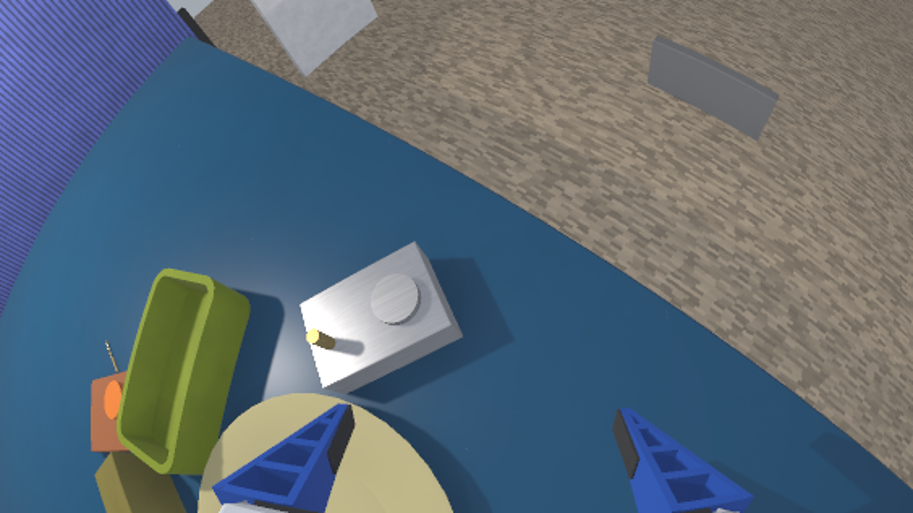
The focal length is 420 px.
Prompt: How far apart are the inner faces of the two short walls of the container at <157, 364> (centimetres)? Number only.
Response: 15

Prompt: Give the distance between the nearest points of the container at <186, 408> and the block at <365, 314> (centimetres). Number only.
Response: 8

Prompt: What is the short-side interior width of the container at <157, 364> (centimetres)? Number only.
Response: 8

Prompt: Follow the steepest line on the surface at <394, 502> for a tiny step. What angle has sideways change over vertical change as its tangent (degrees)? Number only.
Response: 70

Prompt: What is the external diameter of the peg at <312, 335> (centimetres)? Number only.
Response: 1

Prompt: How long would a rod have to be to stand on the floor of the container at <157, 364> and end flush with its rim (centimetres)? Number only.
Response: 4

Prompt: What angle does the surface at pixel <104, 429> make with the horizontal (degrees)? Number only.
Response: 0

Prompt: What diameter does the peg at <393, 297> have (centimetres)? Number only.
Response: 3

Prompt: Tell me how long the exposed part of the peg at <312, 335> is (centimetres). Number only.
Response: 2

